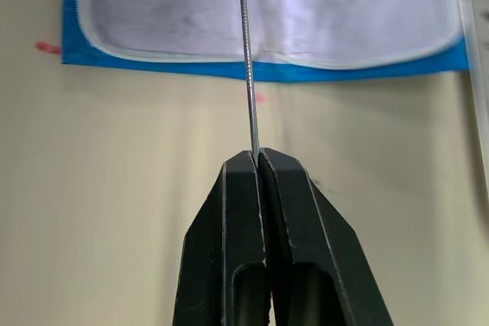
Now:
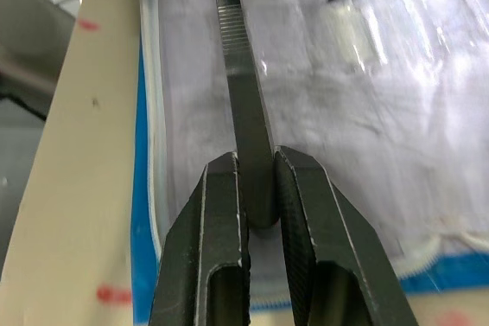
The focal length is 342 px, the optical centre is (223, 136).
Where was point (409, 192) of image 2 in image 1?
[250, 22]
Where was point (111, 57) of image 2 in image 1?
out of view
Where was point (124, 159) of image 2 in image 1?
out of view
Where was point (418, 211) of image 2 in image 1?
[252, 34]
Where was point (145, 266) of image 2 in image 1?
[71, 34]
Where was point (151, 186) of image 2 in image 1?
out of view
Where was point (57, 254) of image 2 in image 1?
[5, 17]
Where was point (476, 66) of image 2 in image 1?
out of view
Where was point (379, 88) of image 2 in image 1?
out of view
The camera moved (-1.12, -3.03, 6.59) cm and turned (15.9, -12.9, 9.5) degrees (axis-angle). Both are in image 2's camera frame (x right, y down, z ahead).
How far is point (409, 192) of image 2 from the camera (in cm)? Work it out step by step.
Match in image 1: (250, 22)
Lens distortion: small
With the camera's turn undone = (250, 22) rotated by (-15.9, 12.9, -9.5) degrees = (315, 109)
Parallax in x = 315 - 409 = -94 px
Pixels from centre = 315 - 223 = 92 px
Depth = (focal length × move right - pixels from centre × move ahead) / parallax = (342 × (-1.12) - 92 × 6.59) / (-94) = (-383.04 - 606.28) / (-94) = -989.32 / (-94) = 10.5 cm
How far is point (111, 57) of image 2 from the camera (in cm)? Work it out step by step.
Match in image 1: out of view, so can't triangulate
Depth ≈ 13.1 cm
